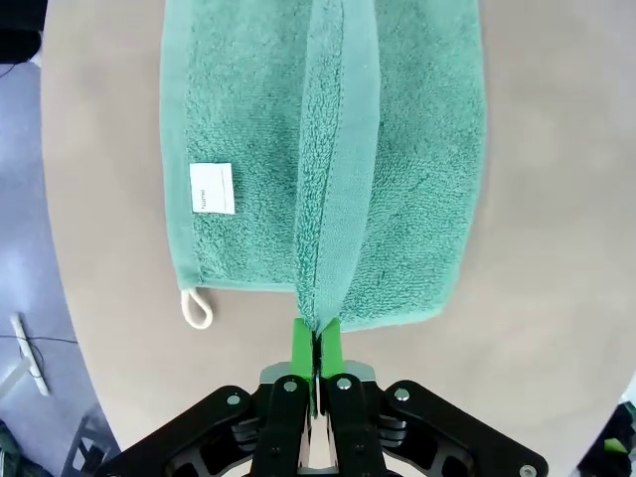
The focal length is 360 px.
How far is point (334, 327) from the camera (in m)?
0.14
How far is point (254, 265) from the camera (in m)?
0.23
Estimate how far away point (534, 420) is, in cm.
30.4
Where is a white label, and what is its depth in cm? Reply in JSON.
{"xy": [211, 188], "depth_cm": 21.6}
